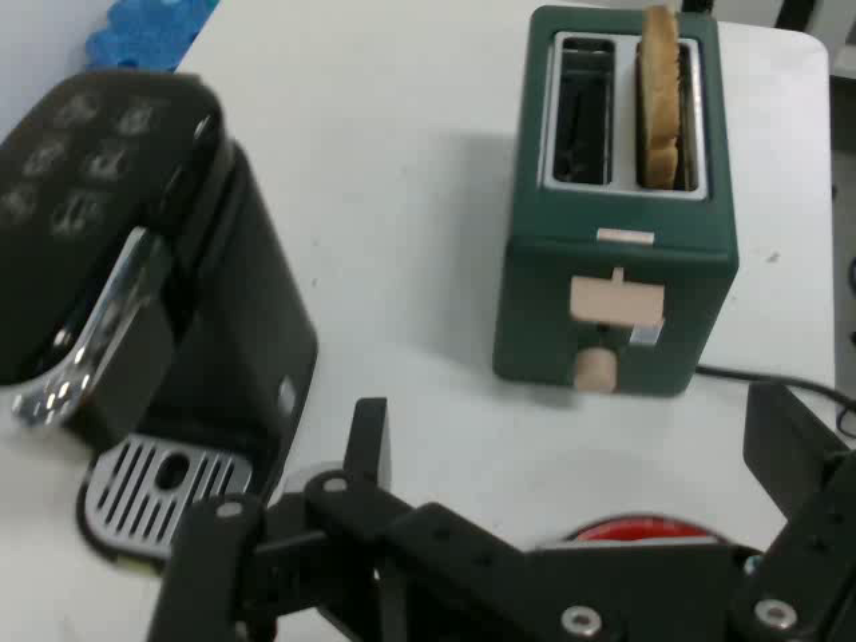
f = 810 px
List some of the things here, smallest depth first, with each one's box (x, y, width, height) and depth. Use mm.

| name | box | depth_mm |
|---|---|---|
| black coffee machine | [0, 71, 317, 493] | 361 |
| bread slice | [639, 5, 40, 184] | 446 |
| green toaster | [494, 7, 244, 389] | 453 |
| red plate | [568, 515, 153, 27] | 484 |
| blue plastic object | [86, 0, 132, 71] | 1112 |

